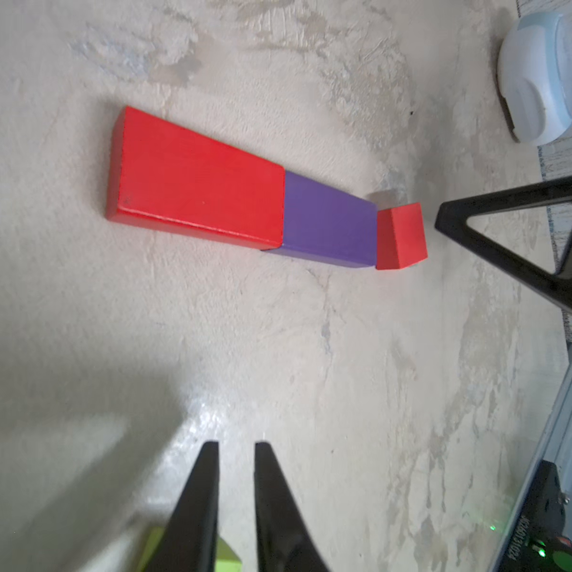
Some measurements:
(1) Lining up with the purple block at (330, 221) — what's the left/right and up/down move for the gripper?
Solution: Right: 3.8 centimetres, up: 4.6 centimetres
(2) The gripper should point straight at the red block at (187, 185). How far must it move in each in-plane direction?
Solution: Left: 1.7 centimetres, up: 6.7 centimetres
(3) From the tips of the fingers, how far forward along the approach axis is the red block at (187, 185)?
Solution: Around 3.8 centimetres
(4) Question for the scene: gripper goes 14 centimetres ahead in its facing direction — is the purple block at (330, 221) still beyond it? Write 1 for yes and 0 for no.
Solution: 0
